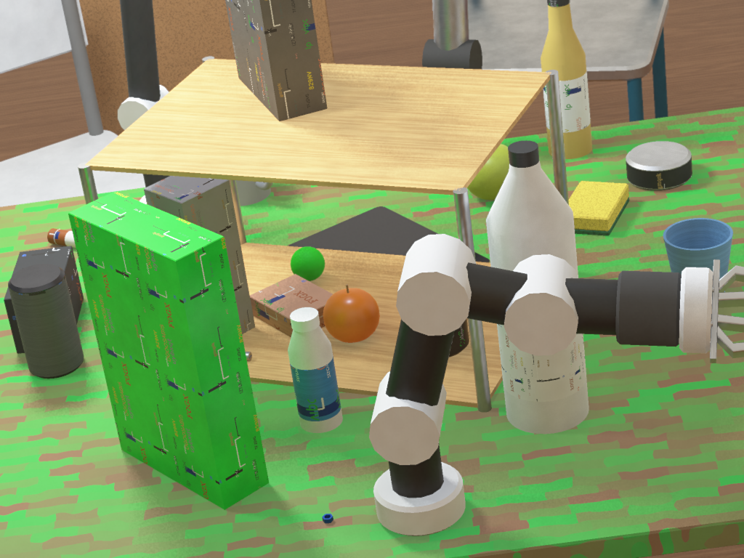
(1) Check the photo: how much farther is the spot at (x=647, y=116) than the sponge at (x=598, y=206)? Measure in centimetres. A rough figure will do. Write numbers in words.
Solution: Two hundred eight centimetres
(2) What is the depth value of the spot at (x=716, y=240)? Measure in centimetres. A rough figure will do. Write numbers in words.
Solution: Two hundred fourteen centimetres
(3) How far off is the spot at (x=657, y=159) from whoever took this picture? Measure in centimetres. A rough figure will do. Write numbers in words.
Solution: Two hundred forty centimetres
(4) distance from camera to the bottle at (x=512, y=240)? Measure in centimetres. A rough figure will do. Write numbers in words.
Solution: One hundred eighty-three centimetres
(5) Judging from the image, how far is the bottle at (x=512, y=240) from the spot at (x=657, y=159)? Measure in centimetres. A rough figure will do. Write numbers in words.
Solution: Sixty-two centimetres
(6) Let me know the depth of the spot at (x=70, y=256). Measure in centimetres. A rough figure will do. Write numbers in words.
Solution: Two hundred twenty-eight centimetres
